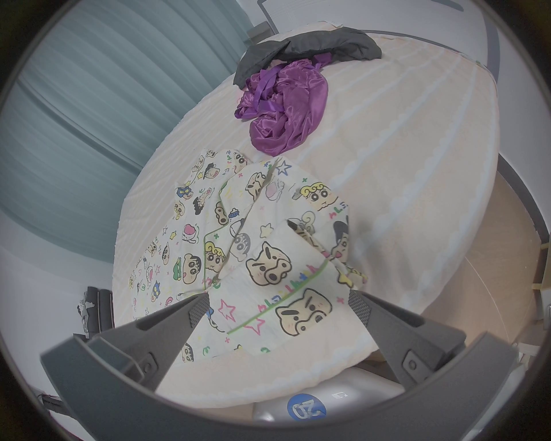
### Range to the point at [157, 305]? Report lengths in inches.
10.1

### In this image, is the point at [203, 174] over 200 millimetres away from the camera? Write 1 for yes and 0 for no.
1

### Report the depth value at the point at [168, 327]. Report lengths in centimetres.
4.7

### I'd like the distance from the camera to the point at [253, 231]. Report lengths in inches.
8.3

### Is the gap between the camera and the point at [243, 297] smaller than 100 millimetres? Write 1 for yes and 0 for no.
0

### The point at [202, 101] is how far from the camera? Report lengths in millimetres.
757

